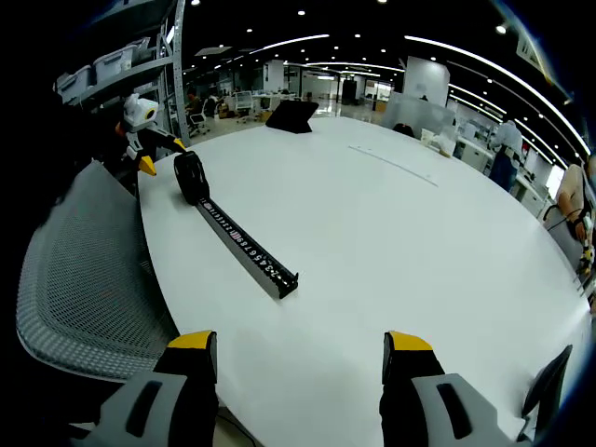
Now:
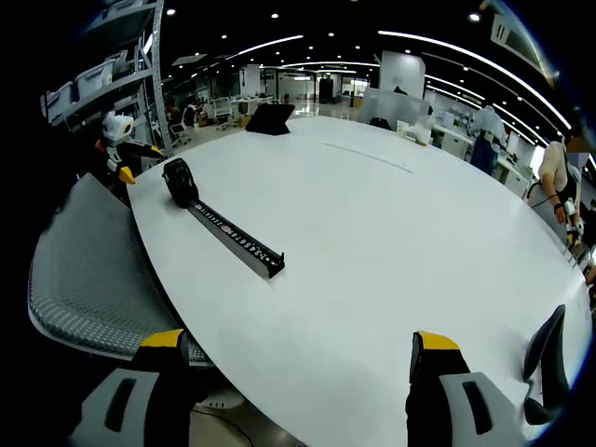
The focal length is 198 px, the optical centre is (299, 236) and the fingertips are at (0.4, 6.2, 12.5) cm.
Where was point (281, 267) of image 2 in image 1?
[293, 288]
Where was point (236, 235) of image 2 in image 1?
[246, 244]
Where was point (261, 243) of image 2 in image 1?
[273, 258]
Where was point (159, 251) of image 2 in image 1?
[163, 253]
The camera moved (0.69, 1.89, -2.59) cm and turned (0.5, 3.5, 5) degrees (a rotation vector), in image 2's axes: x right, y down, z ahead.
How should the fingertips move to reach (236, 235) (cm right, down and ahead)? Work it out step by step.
Match in image 1: (246, 244)
Lens distortion: small
Corrected for the turn = (246, 244) rotated by (-0.5, -3.5, -5) degrees = (234, 251)
Parallax in y = 251 − 235 = 16 px
Pixels from centre = 251 − 236 = 15 px
Depth = (focal length × move down − pixels from centre × move ahead) ÷ parallax = (198 × 1.89 − 15 × (-2.59)) ÷ 16 = (374.22 − (-38.85)) ÷ 16 = 413.07 ÷ 16 = 25.8 cm
Right of the camera ≈ -8.6 cm
Down from the camera ≈ -0.2 cm
Offset = (right, down, depth) − fingertips = (-8.6, -0.2, 25.8) − (0.4, 6.2, 12.5) = (-9.0, -6.4, 13.3) cm
Between the fingers? no
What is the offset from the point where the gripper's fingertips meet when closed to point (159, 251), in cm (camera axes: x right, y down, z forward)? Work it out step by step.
Match in image 1: (163, 253)
Lens distortion: too large to triangulate
Estimated depth ≈ 24.4 cm
Right of the camera ≈ -21.2 cm
Down from the camera ≈ 2.4 cm
Offset = (right, down, depth) − fingertips = (-21.2, 2.4, 24.4) − (0.4, 6.2, 12.5) = (-21.6, -3.8, 11.9) cm
Between the fingers? no
